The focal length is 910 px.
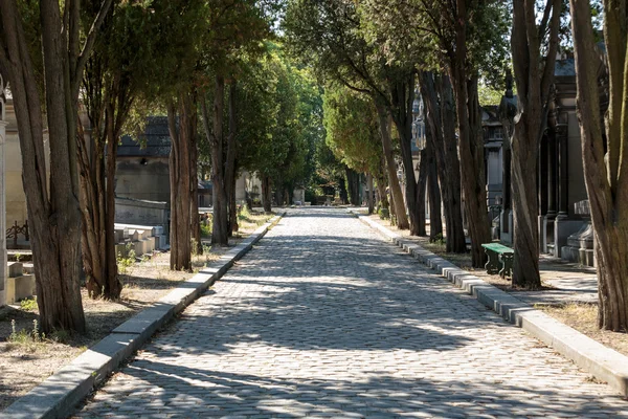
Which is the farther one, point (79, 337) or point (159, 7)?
point (159, 7)

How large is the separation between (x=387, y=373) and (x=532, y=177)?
284 inches

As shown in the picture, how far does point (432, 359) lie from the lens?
8.73 m

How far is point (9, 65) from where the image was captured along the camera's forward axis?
30.6 feet

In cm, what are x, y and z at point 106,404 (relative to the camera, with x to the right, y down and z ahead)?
(-159, 149, 695)

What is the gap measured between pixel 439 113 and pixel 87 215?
14.5 m

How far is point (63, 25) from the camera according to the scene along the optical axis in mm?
10461

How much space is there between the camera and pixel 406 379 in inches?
304

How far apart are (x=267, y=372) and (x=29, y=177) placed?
3.37m

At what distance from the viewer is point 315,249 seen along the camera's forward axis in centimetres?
2647

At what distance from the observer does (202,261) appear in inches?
807

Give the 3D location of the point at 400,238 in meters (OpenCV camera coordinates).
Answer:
(2.85, 0.95, 30.00)

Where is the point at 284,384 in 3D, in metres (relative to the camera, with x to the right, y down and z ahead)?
(-0.25, 1.46, 7.55)

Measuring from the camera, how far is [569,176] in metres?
22.4

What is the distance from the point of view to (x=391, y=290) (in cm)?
1535

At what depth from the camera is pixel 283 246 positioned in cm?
2833

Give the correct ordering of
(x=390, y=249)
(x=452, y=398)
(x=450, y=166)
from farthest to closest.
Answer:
1. (x=390, y=249)
2. (x=450, y=166)
3. (x=452, y=398)

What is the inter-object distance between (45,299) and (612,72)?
21.4 ft

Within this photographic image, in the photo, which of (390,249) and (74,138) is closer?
(74,138)

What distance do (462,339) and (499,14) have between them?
1184 cm

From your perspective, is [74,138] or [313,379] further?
[74,138]

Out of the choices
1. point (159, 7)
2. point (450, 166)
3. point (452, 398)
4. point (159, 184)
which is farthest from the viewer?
point (159, 184)

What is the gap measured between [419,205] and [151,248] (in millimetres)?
11603
